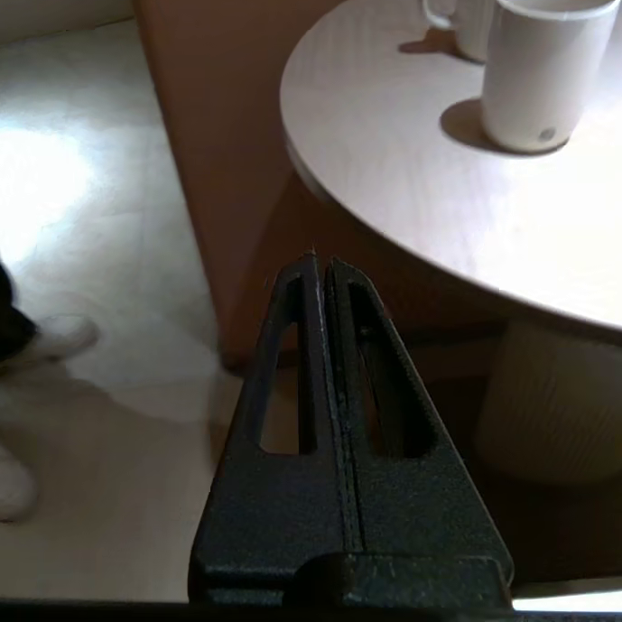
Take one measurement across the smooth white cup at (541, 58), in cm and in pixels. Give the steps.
True size ≈ 7.1 cm
Opposite edges: (489, 51), (598, 67)
Size in the image = √((598 − 489)² + (67 − 51)²) = 110 px
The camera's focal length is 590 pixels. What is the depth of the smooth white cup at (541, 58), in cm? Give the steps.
Distance = focal length × true size ÷ size in the image = 590 × 7.1 ÷ 110 = 38.1 cm
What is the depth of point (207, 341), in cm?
128.7
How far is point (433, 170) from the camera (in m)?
0.43
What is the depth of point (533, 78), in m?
0.39
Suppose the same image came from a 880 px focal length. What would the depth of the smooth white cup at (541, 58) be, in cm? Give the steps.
Distance = focal length × true size ÷ size in the image = 880 × 7.1 ÷ 110 = 56.8 cm
